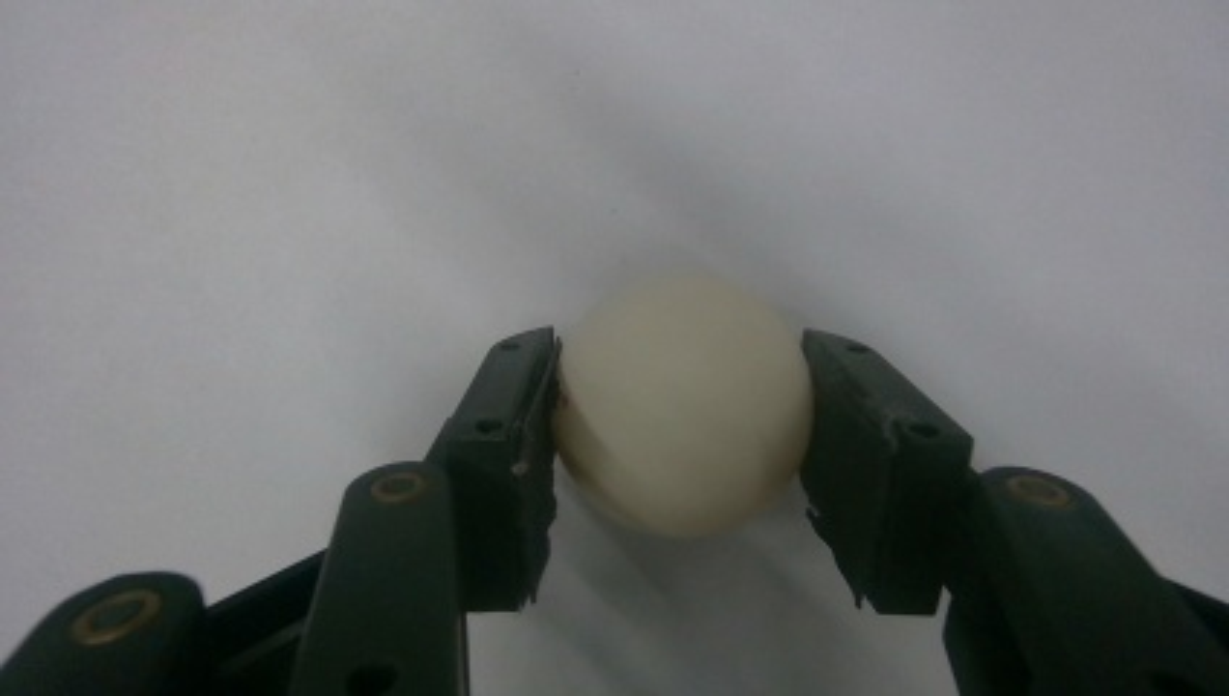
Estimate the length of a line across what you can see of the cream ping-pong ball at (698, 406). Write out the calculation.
Actual size: about 3.5 cm
Edges: (557, 406), (810, 406)
Apparent size = 810 - 557 = 253 px
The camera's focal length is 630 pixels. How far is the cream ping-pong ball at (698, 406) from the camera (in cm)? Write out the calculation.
Depth = focal length * actual size / apparent size = 630 * 3.5 / 253 = 8.7 cm
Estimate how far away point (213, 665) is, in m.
0.061
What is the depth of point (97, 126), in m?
0.127
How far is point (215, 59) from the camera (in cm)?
13.1
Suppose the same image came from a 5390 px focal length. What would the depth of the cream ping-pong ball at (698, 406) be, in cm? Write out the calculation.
Depth = focal length * actual size / apparent size = 5390 * 3.5 / 253 = 74.6 cm
